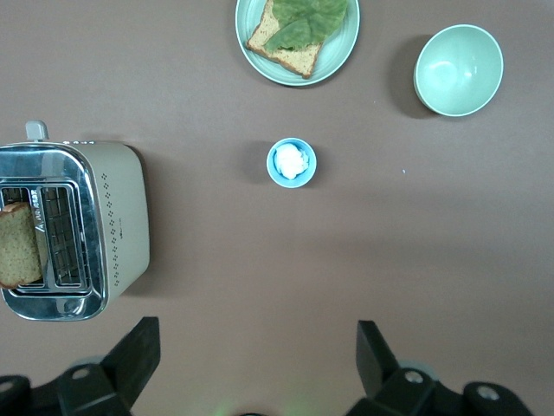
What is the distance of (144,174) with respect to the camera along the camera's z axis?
608mm

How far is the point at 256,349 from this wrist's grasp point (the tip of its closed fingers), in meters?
0.556

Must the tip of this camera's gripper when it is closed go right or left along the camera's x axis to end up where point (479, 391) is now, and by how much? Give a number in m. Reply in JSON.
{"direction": "right", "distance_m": 0.070}

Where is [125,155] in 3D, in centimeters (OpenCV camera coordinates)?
(-25.5, -9.3, 55.3)

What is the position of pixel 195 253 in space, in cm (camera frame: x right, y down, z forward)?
(-16.0, 7.9, 63.7)

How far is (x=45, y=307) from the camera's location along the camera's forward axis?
1.559 feet

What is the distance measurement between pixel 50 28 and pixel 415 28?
2.008 feet

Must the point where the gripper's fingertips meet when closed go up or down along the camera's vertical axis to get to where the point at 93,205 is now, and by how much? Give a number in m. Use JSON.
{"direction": "up", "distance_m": 0.070}

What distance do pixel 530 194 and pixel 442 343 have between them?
1.077ft

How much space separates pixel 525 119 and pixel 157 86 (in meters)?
0.642

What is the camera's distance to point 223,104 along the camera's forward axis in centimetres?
58.2

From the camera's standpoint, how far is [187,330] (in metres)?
0.669

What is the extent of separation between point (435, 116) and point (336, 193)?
0.217 meters

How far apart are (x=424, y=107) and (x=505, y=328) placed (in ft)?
1.520

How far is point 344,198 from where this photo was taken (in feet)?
2.008

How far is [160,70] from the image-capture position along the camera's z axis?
57.2 centimetres

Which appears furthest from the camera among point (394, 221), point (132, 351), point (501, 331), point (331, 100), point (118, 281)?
point (501, 331)

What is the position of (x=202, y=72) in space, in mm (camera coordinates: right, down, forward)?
(-131, -238, 572)

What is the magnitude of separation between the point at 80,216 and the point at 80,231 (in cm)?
2.2

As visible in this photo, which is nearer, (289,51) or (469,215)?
(289,51)

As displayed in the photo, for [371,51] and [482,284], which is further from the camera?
[482,284]

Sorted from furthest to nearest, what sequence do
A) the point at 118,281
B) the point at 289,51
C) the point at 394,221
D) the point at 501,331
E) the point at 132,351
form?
the point at 501,331
the point at 394,221
the point at 289,51
the point at 118,281
the point at 132,351

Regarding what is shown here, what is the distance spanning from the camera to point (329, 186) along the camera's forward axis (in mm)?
609

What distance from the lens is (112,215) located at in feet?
1.574

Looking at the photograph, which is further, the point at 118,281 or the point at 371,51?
the point at 371,51

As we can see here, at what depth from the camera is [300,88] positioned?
0.575m

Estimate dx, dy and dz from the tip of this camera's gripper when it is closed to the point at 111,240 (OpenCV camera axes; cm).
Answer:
(-22.9, -2.1, 31.0)
